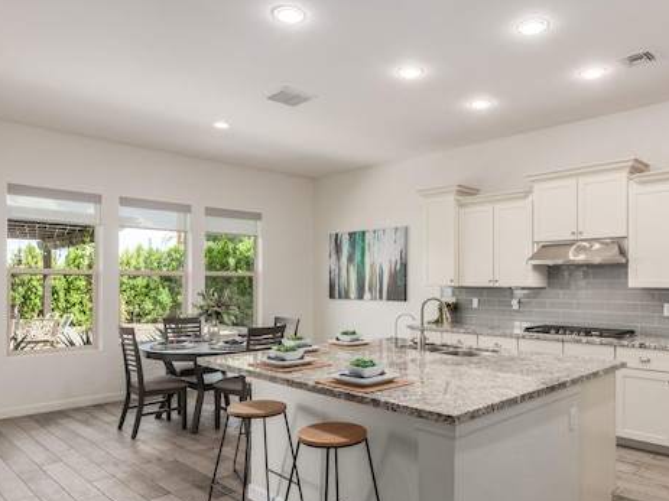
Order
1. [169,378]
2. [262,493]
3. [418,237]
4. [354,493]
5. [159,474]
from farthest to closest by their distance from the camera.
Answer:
[418,237], [169,378], [159,474], [262,493], [354,493]

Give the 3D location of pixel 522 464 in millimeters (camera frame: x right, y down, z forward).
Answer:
(846, 964, 2311)

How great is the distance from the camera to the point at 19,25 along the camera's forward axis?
3545 mm

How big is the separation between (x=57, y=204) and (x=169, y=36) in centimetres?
311

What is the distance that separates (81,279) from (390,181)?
381 centimetres

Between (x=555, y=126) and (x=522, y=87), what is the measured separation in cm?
125

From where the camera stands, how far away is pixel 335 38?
352cm

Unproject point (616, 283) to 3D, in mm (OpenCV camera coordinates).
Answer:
(2609, 306, 4735)

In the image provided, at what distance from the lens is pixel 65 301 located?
607 cm

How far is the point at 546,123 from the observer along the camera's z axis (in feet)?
16.9

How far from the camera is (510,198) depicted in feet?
17.3

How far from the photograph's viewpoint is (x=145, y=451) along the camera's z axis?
4356 mm

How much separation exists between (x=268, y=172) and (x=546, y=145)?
3874mm

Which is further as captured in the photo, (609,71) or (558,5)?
(609,71)

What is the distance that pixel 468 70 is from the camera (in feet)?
12.9

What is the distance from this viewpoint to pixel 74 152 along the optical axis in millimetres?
6024

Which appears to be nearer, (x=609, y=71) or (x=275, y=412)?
(x=275, y=412)

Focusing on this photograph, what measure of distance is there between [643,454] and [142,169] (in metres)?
5.87

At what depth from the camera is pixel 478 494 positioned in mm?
2076

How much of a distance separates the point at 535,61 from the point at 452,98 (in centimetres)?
92

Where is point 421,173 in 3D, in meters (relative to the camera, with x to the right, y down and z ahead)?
(1.09, -0.95, 6.63)

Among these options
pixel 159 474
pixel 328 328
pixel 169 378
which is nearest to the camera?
pixel 159 474

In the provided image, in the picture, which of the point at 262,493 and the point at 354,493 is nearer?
the point at 354,493
